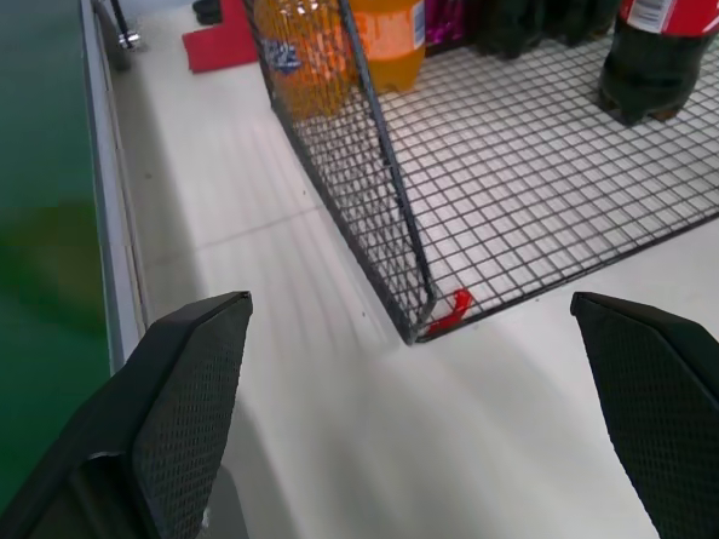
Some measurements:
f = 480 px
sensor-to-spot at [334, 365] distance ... 24 cm
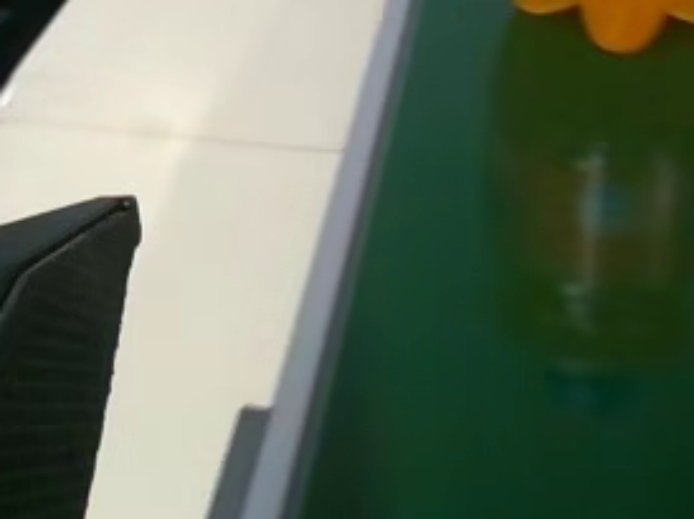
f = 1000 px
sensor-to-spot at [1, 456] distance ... 7 cm
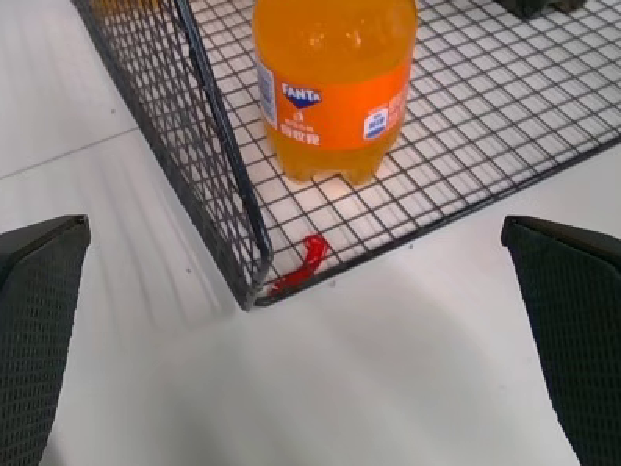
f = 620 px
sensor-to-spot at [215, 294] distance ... 25 cm
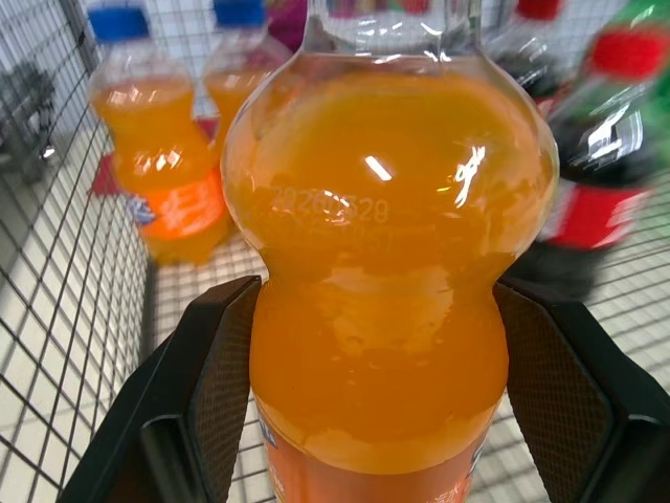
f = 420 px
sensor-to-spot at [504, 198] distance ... 7 cm
